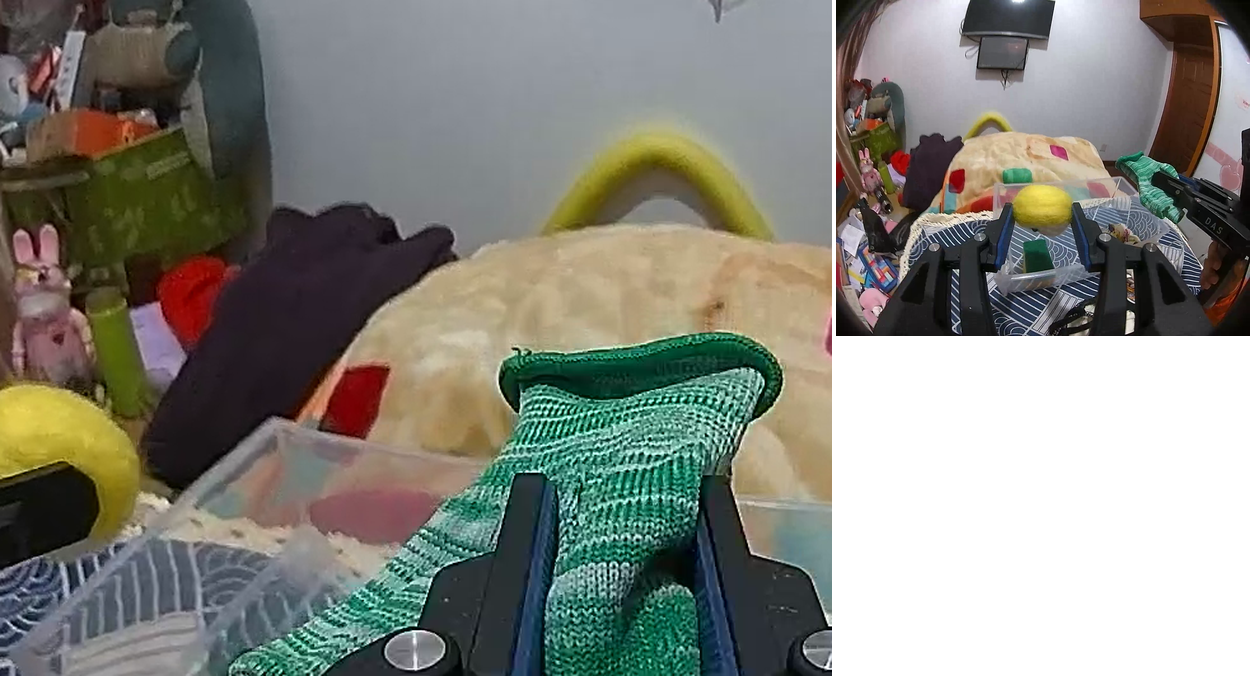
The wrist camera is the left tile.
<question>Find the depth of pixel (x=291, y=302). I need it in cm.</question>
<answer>~80.6 cm.</answer>
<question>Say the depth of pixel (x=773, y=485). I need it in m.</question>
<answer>~0.472 m.</answer>
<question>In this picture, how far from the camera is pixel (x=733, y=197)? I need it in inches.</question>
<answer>~52.9 in.</answer>
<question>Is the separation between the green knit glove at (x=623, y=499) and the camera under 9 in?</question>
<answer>Yes.</answer>
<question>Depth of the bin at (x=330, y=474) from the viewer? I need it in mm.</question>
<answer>~336 mm.</answer>
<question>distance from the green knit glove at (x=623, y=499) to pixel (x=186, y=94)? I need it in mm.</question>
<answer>~1704 mm.</answer>
